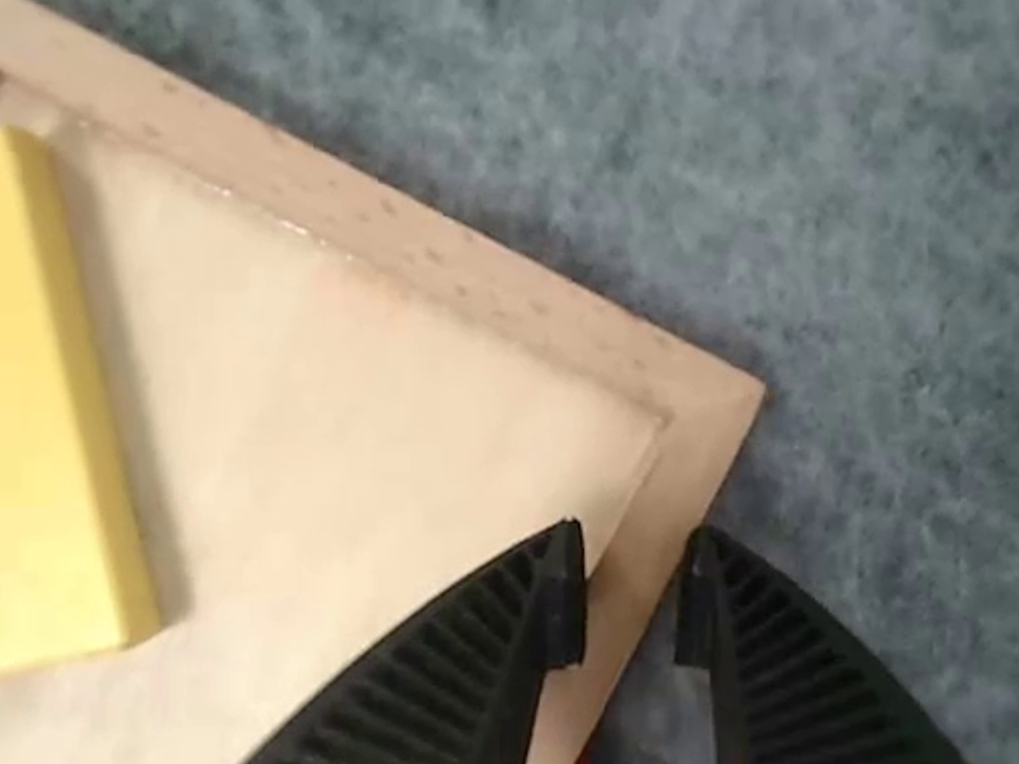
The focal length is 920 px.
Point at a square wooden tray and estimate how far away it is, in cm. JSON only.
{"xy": [360, 395], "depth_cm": 12.9}
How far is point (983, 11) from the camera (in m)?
0.131
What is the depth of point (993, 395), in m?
0.132
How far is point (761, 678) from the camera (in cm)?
9.8
